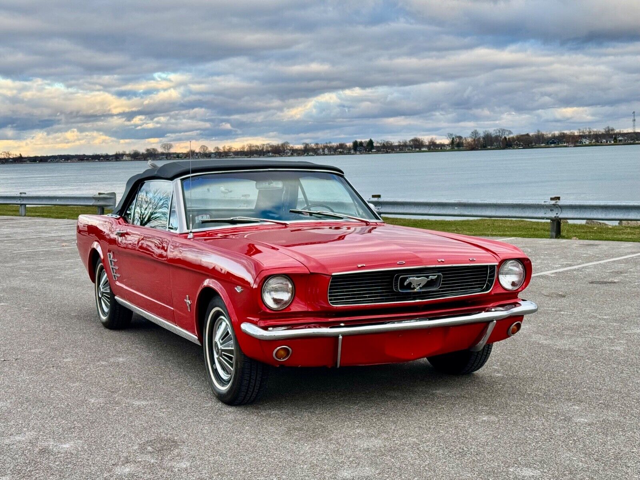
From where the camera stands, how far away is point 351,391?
197 inches

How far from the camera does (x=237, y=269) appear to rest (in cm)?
443

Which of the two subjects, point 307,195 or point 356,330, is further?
point 307,195

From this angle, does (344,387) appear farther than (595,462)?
Yes

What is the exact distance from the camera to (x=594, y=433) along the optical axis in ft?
13.4

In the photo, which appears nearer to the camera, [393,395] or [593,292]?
[393,395]

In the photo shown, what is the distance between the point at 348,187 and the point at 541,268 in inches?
206

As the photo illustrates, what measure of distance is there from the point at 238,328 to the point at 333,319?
1.80 feet

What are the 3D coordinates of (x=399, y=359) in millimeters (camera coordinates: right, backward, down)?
(467, -4496, 702)

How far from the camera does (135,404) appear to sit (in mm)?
4781

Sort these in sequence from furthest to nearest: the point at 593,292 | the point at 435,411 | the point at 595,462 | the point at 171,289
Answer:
1. the point at 593,292
2. the point at 171,289
3. the point at 435,411
4. the point at 595,462

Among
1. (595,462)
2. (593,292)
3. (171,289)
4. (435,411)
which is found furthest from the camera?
(593,292)

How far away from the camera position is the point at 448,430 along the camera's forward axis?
4184 millimetres

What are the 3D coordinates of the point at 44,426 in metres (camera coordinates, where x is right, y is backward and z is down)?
(-1.57, -4.37, 1.07)

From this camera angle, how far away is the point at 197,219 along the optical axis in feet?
18.1

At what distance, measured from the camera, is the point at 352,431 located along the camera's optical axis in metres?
4.20

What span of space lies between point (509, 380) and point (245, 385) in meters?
1.87

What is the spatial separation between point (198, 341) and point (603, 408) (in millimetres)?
2573

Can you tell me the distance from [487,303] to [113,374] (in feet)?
8.91

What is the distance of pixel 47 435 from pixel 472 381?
2.74m

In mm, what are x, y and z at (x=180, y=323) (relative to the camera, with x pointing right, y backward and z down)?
(-980, -5359, 587)

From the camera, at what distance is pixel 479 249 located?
497cm

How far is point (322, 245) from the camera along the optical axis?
15.5ft
